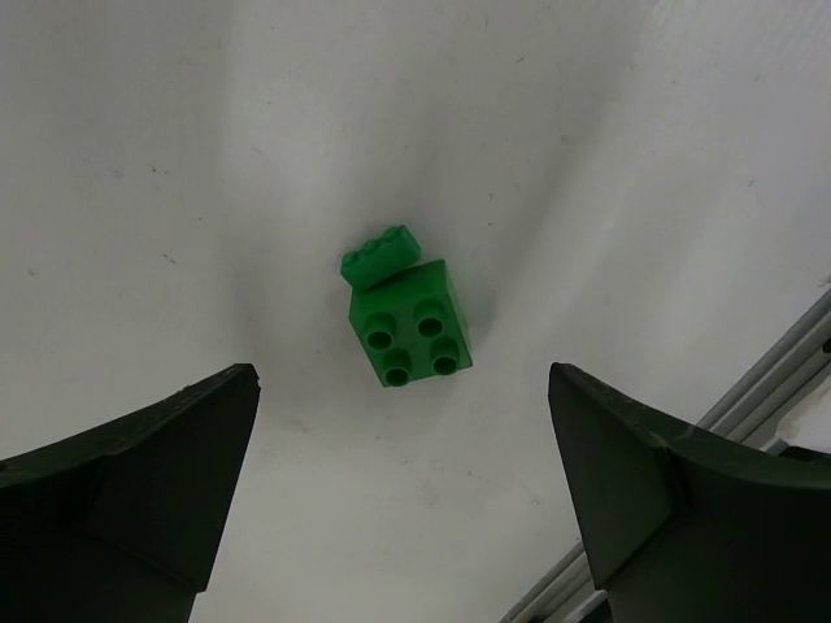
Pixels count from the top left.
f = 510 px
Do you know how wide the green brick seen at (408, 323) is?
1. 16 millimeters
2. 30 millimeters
2. 30 millimeters
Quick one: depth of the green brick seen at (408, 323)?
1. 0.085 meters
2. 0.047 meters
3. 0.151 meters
3. 0.151 meters
